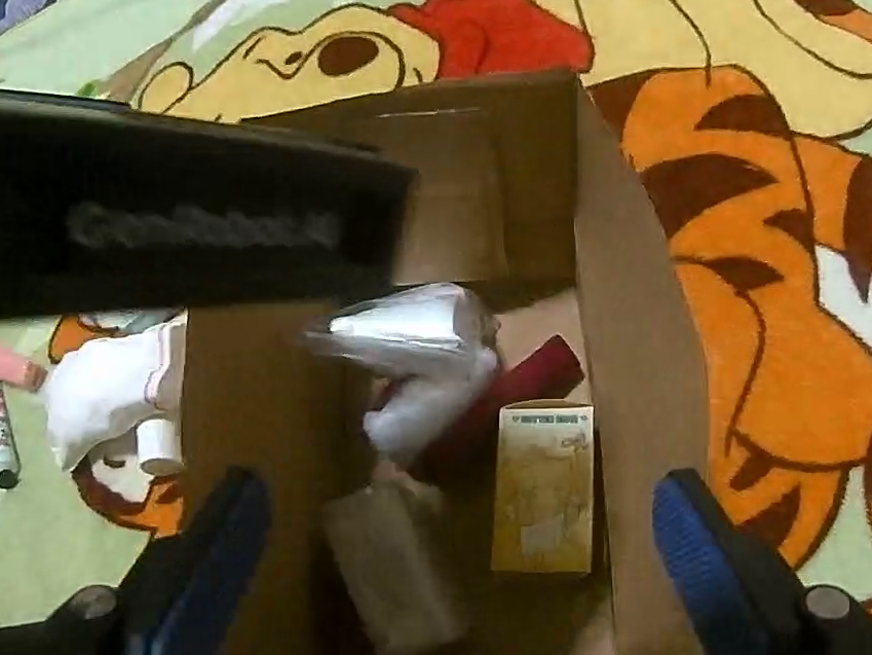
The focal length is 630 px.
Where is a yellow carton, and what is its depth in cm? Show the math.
Position in the image: (544, 486)
Endpoints: (495, 487), (594, 490)
Span in pixels = √((594 − 495)² + (490 − 487)²) = 99 px
Physical span ≈ 4.5 cm
Depth = focal length × physical span / span in pixels = 630 × 4.5 / 99 = 28.6 cm
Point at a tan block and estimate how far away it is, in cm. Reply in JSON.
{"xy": [395, 579], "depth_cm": 25.5}
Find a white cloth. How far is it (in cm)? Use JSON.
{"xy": [113, 394], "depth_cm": 34.5}
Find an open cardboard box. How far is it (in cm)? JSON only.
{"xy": [637, 312], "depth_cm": 22.6}
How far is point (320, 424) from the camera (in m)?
0.298
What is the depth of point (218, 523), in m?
0.098
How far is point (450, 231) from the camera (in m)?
0.312
